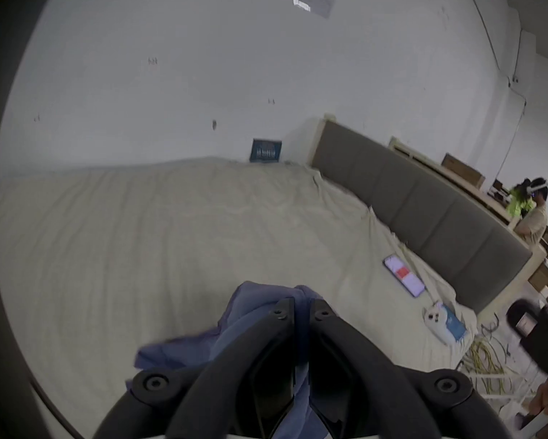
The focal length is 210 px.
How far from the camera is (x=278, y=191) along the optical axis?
2.700ft

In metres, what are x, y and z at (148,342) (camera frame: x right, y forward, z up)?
(-0.237, 0.289, -0.222)

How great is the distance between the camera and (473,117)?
1.816 meters

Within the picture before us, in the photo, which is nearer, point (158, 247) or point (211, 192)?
point (158, 247)

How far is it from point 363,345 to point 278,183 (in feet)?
2.769

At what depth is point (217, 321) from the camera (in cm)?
36.7

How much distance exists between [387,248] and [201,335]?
2.059ft

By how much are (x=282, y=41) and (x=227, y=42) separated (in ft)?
0.886

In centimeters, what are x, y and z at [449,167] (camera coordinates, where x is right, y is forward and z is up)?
(244.5, 209.6, 72.4)

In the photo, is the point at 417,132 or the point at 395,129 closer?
the point at 395,129

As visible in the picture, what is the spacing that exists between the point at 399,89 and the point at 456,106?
1325 mm

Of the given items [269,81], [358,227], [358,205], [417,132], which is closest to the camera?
[358,227]

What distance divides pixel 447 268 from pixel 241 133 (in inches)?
42.84

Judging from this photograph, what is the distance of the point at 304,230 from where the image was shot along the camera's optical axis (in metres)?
0.648

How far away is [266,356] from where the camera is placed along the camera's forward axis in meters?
0.065

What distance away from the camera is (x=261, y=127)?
1021 millimetres

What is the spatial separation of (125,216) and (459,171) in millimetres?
3363

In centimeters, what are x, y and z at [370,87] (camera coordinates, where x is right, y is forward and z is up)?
(62.6, 108.3, 89.4)

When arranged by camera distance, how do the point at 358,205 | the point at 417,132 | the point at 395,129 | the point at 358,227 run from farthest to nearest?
1. the point at 417,132
2. the point at 395,129
3. the point at 358,205
4. the point at 358,227

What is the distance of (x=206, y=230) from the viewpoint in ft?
1.837

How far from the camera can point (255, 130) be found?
102.1cm

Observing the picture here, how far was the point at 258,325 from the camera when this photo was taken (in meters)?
0.084
